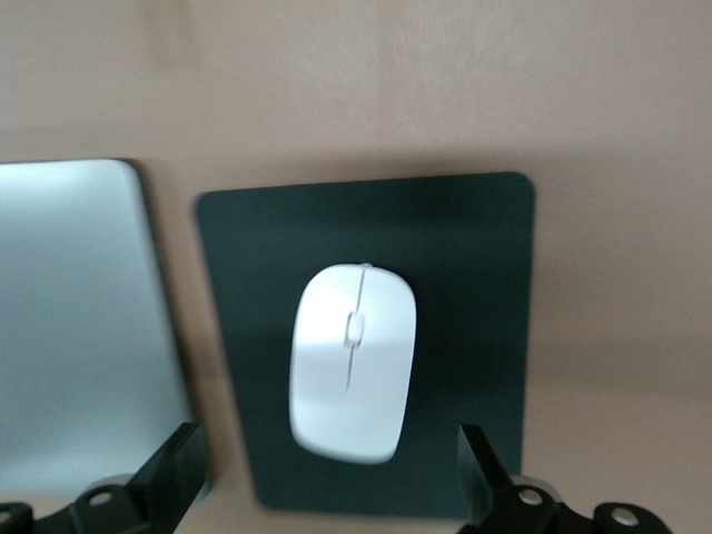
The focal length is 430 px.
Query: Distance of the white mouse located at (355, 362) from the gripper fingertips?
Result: about 2.3 in
